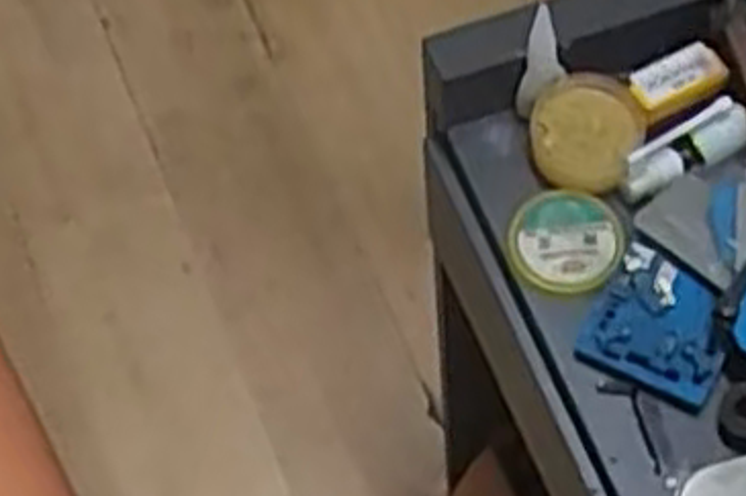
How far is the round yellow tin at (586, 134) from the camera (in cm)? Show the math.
Endpoints: (586, 74), (586, 194)
True size ~ 7.4 cm
Size in pixels = 194 - 74 = 120 px
Focal length ~ 1320 px
Depth = focal length * true size / size in pixels = 1320 * 7.4 / 120 = 81.4 cm
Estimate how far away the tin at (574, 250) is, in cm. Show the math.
Endpoints: (504, 243), (627, 243)
True size ~ 7.3 cm
Size in pixels = 627 - 504 = 123 px
Depth = focal length * true size / size in pixels = 1320 * 7.3 / 123 = 78.3 cm
